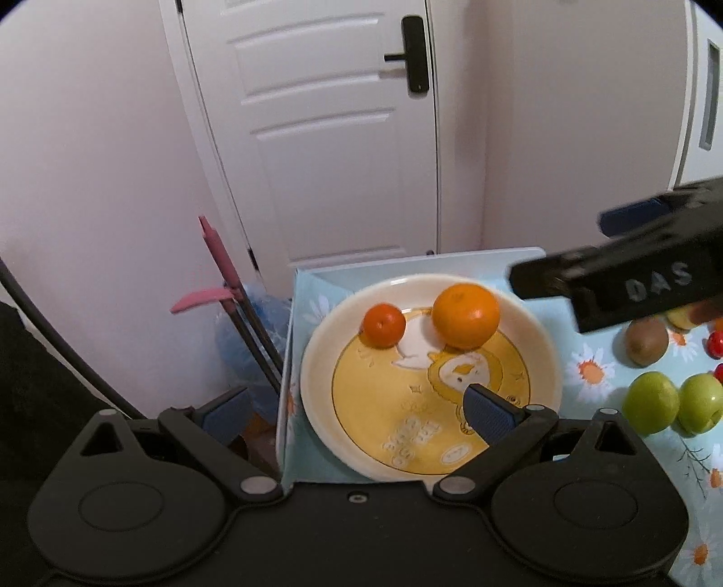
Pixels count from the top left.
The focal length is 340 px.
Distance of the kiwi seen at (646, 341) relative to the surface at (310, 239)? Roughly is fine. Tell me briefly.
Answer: About 119 centimeters.
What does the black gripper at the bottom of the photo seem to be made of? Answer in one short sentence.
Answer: It seems to be made mostly of black plastic.
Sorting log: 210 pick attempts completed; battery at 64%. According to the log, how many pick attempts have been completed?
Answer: 210 pick attempts
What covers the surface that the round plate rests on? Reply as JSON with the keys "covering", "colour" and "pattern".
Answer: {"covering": "tablecloth", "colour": "light blue", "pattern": "flowers"}
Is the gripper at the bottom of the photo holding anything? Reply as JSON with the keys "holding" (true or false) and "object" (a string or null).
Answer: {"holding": false, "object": null}
